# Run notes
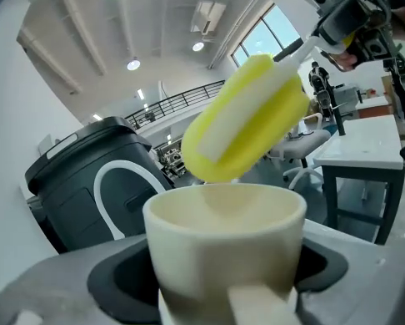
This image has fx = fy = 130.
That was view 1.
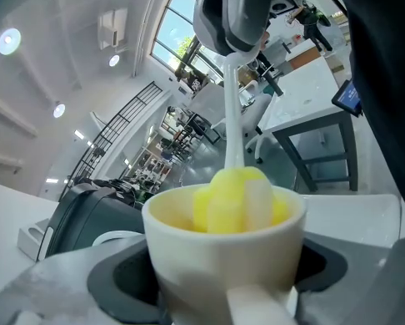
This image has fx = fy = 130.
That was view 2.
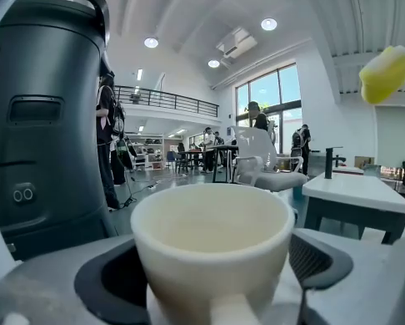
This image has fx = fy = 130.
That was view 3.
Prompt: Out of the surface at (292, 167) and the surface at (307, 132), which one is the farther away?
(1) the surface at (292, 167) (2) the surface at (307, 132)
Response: 1

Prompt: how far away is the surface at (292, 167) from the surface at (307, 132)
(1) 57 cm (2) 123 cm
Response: 2

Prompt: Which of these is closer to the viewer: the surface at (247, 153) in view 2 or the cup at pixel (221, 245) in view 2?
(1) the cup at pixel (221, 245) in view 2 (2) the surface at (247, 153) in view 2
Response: 1

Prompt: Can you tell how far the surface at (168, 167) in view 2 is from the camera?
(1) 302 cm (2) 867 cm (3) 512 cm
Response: 3

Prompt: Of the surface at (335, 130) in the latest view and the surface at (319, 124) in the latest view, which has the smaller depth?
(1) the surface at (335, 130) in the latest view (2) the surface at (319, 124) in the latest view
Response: 1

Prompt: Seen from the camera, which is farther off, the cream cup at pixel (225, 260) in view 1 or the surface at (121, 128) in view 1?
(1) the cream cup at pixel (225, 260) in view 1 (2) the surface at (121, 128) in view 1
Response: 2

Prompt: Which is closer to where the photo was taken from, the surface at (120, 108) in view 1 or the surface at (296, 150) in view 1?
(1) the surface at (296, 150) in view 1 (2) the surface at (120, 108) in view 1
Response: 1

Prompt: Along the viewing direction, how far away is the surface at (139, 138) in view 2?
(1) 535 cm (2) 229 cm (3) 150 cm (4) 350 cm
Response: 1

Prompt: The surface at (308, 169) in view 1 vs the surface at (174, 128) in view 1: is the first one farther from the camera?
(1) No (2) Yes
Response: 1

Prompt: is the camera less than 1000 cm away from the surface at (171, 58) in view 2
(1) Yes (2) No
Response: 1

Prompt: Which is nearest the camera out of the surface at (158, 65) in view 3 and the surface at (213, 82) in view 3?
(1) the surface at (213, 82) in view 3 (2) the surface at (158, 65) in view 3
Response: 2

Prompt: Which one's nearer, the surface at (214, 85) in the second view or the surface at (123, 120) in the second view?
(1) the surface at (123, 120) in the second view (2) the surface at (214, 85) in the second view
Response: 2

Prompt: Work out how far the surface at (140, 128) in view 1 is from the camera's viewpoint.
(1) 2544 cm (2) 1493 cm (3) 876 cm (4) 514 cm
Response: 4

